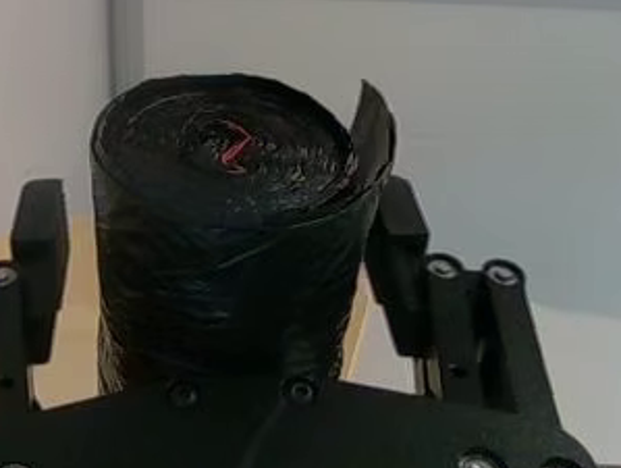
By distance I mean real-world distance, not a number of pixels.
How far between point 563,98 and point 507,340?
2.123 feet

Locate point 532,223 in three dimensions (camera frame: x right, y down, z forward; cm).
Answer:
(20.9, -1.3, 81.6)

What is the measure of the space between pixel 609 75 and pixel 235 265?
67.8cm

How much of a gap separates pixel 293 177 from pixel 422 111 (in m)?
0.646

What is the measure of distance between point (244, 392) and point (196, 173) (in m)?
0.040

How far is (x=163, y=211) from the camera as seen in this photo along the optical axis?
145mm

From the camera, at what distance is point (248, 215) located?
0.146 meters

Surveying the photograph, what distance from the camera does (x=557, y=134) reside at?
30.54 inches

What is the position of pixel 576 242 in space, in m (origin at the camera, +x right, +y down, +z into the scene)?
(0.250, 0.005, 0.819)

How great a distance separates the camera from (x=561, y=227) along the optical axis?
32.06 inches

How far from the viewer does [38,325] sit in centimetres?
16.3

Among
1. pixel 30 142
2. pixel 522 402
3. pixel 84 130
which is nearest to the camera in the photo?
pixel 522 402

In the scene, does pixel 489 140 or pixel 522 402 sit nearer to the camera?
pixel 522 402

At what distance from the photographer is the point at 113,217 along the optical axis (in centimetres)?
15.2

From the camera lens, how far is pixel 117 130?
156 millimetres

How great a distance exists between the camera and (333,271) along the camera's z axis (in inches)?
6.12

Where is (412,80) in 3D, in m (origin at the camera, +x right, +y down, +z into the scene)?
(0.094, -0.144, 0.770)

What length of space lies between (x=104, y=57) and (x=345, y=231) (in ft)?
2.299

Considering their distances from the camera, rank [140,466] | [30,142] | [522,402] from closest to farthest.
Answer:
[140,466], [522,402], [30,142]

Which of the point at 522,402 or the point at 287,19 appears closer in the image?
the point at 522,402

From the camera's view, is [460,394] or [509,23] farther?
[509,23]

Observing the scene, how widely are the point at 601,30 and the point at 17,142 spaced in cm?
51.3

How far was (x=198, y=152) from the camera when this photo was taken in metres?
0.154
